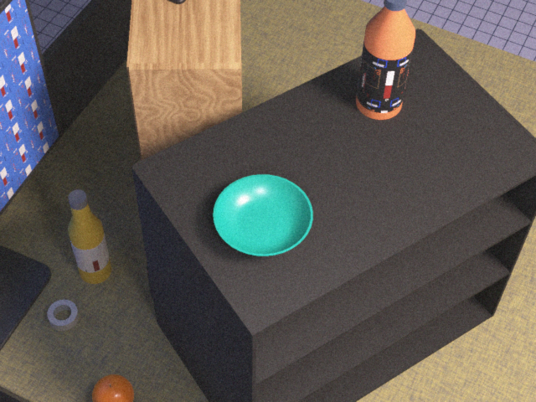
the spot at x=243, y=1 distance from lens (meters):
2.21
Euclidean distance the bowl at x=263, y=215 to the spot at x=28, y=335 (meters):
0.62
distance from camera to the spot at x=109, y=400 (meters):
1.56
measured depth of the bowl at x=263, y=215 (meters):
1.30
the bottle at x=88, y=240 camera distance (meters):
1.65
